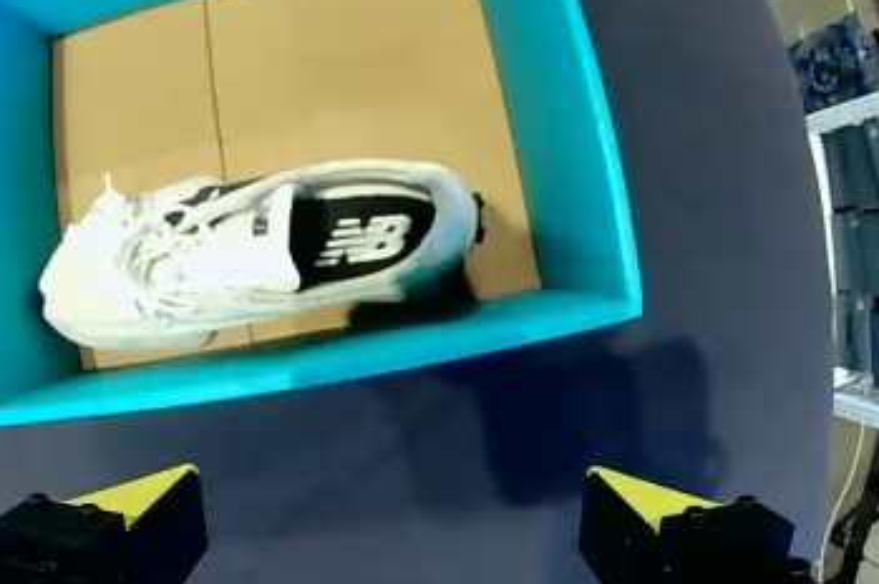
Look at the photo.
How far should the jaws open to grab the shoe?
72 mm
